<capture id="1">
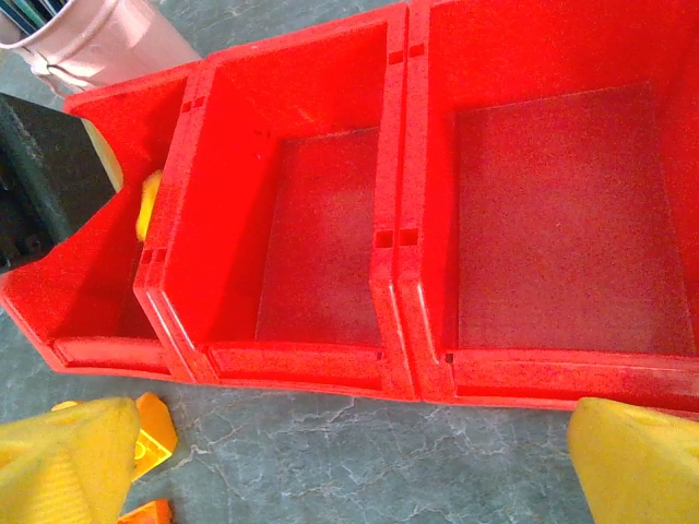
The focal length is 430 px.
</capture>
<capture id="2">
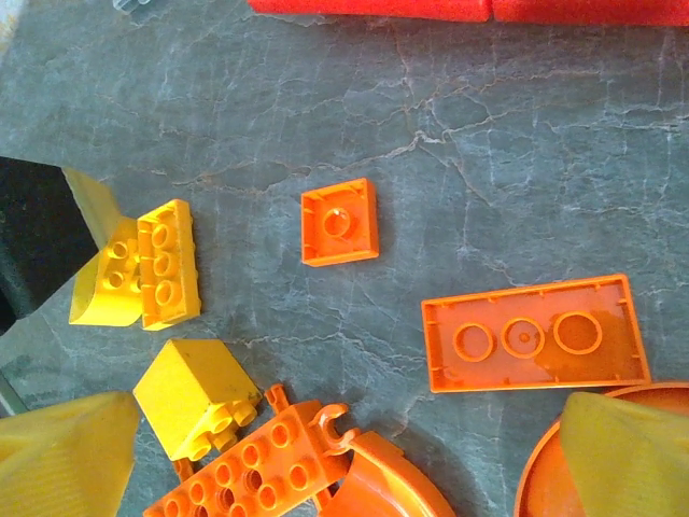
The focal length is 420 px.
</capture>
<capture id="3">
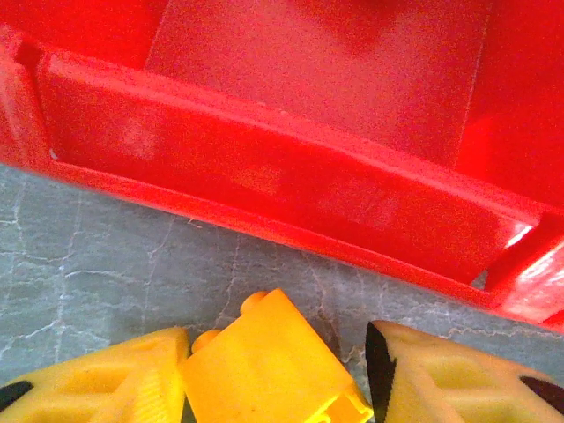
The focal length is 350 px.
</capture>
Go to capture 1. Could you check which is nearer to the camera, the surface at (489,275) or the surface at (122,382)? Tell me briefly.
The surface at (489,275).
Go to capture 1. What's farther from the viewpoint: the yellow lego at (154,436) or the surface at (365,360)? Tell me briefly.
The yellow lego at (154,436), by depth.
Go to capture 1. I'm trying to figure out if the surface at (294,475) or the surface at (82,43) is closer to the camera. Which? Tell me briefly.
The surface at (294,475), by the look of it.
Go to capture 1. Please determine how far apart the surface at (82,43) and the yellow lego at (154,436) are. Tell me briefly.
It's about 25.1 cm.
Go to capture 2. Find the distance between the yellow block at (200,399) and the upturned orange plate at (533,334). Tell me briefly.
About 12.7 cm, straight-line.
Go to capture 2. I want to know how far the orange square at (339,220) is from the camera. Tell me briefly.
The depth is 17.8 cm.
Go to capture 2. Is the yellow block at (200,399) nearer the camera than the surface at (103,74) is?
yes
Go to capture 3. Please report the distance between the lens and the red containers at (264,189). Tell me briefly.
It's about 6.6 cm away.
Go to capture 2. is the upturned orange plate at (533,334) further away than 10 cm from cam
yes
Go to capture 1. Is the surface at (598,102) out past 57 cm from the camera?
no
